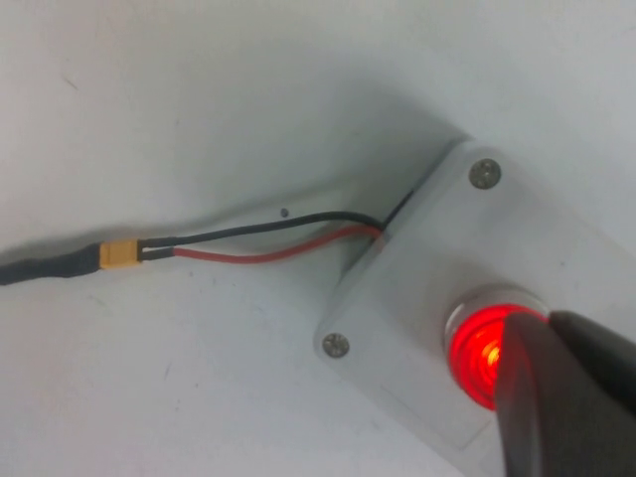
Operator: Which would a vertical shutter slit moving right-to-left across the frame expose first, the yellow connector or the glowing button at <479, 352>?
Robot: the glowing button
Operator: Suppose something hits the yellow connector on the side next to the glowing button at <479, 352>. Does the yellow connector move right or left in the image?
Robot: left
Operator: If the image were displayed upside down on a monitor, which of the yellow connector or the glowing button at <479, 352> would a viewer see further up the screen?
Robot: the glowing button
